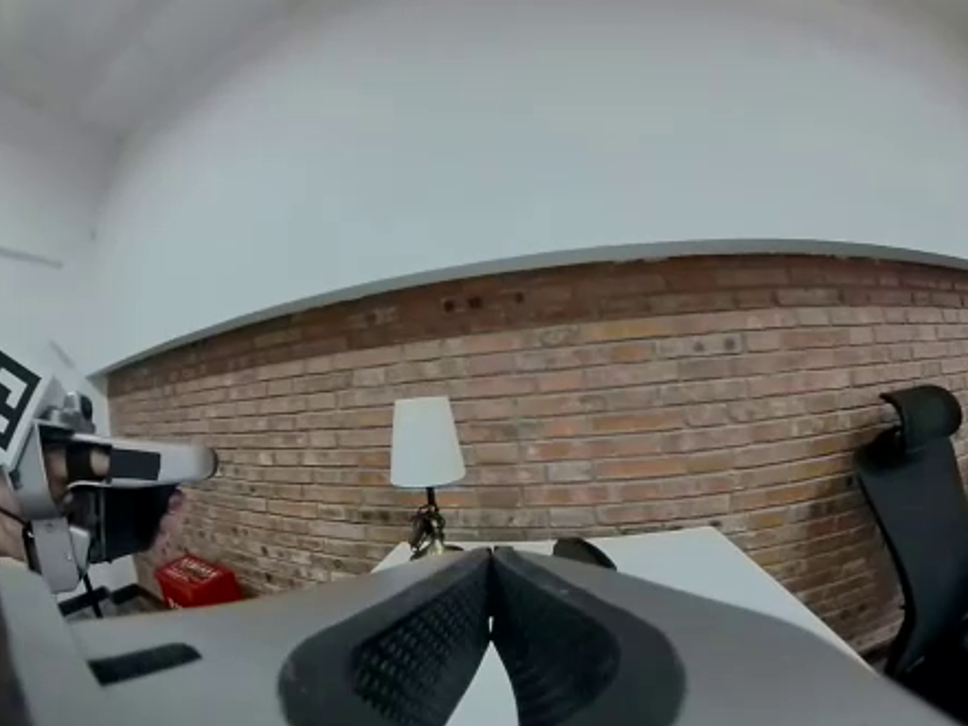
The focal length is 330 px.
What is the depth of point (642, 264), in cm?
79.3
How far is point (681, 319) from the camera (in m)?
0.773
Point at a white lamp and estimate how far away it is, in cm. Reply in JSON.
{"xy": [426, 459], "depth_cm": 62.8}
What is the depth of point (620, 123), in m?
0.673
